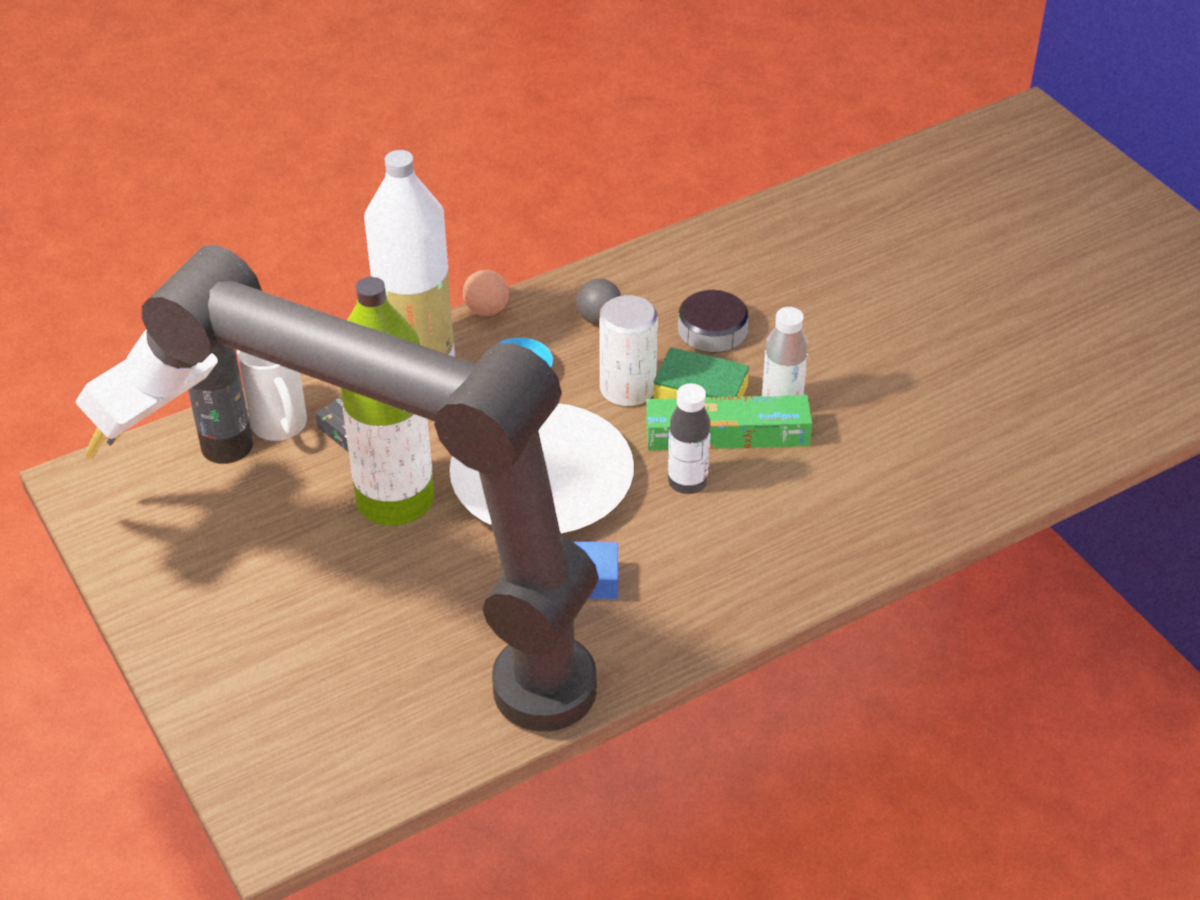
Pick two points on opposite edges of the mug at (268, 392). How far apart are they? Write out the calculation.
Real size ≈ 6.4 cm
Edge pixels: (245, 397), (301, 387)
Size in pixels = √((301 - 245)² + (397 - 387)²) = 57 px
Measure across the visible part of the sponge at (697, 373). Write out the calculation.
Real size ≈ 10.7 cm
Edge pixels: (657, 373), (748, 373)
Size in pixels = 748 - 657 = 91 px
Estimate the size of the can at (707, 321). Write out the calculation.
Real size ≈ 8.3 cm
Edge pixels: (678, 321), (747, 321)
Size in pixels = 747 - 678 = 69 px
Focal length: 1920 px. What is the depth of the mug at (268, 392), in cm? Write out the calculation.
Depth = focal length × real size / size in pixels = 1920 × 6.4 / 57 = 215.6 cm
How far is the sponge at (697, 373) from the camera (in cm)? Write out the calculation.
Depth = focal length × real size / size in pixels = 1920 × 10.7 / 91 = 225.8 cm
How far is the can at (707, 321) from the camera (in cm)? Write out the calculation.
Depth = focal length × real size / size in pixels = 1920 × 8.3 / 69 = 231.0 cm
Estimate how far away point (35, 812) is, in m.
2.731
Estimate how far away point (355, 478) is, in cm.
211.0
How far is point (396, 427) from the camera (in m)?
2.030
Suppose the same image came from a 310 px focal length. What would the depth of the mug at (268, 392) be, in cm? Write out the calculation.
Depth = focal length × real size / size in pixels = 310 × 6.4 / 57 = 34.8 cm
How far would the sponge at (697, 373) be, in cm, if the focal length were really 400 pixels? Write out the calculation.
Depth = focal length × real size / size in pixels = 400 × 10.7 / 91 = 47.0 cm
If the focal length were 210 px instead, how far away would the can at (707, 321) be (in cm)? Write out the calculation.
Depth = focal length × real size / size in pixels = 210 × 8.3 / 69 = 25.3 cm
